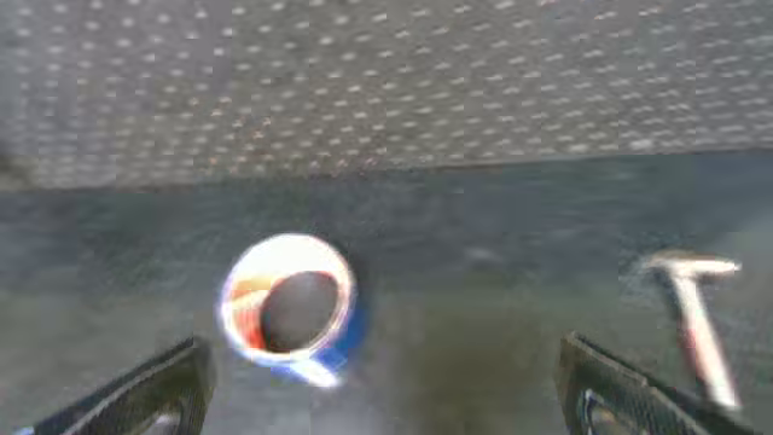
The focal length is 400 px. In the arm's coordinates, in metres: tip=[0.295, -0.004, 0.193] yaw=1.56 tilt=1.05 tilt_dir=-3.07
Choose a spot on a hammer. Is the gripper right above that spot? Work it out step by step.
Hammer: at (685, 266)
Where the gripper would land: (421, 415)
Offset right in the image ≈ 0.186 m
Offset up in the image ≈ 0.094 m
Image right, in the arm's axes = (cos(yaw), sin(yaw)) = (cos(1.56), sin(1.56)) = (0.011, 1.000)
Image up, in the arm's axes = (-sin(yaw), cos(yaw)) = (-1.000, 0.011)
Move = offset right × image right + offset up × image up = 0.186 × (0.011, 1.000) + 0.094 × (-1.000, 0.011) = (-0.092, 0.187) m
New position = tip + move = (0.295, -0.004) + (-0.092, 0.187) = (0.203, 0.183) m
Length of the move = √((-0.092)² + 0.187²) = 0.208 m
Lined up (within 0.02 m)? 0.208 ≥ 0.02, so no
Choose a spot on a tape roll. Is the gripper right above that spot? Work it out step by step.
Tape roll: at (291, 254)
Where the gripper would land: (421, 415)
Offset right in the image ≈ -0.092 m
Offset up in the image ≈ 0.105 m
Image right, in the arm's axes = (cos(yaw), sin(yaw)) = (cos(1.56), sin(1.56)) = (0.011, 1.000)
Image up, in the arm's axes = (-sin(yaw), cos(yaw)) = (-1.000, 0.011)
Move = offset right × image right + offset up × image up = -0.092 × (0.011, 1.000) + 0.105 × (-1.000, 0.011) = (-0.106, -0.091) m
New position = tip + move = (0.295, -0.004) + (-0.106, -0.091) = (0.189, -0.095) m
Length of the move = √((-0.106)² + (-0.091)²) = 0.140 m
Lined up (within 0.02 m)? 0.140 ≥ 0.02, so no
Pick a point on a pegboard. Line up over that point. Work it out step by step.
Pegboard: at (170, 91)
Where the gripper would land: (421, 415)
Offset right in the image ≈ -0.183 m
Offset up in the image ≈ 0.214 m
Image right, in the arm's axes = (cos(yaw), sin(yaw)) = (cos(1.56), sin(1.56)) = (0.011, 1.000)
Image up, in the arm's axes = (-sin(yaw), cos(yaw)) = (-1.000, 0.011)
Move = offset right × image right + offset up × image up = -0.183 × (0.011, 1.000) + 0.214 × (-1.000, 0.011) = (-0.216, -0.181) m
New position = tip + move = (0.295, -0.004) + (-0.216, -0.181) = (0.079, -0.185) m
Length of the move = √((-0.216)² + (-0.181)²) = 0.282 m
Lined up before moving (within 0.02 m)? 0.282 ≥ 0.02, so no
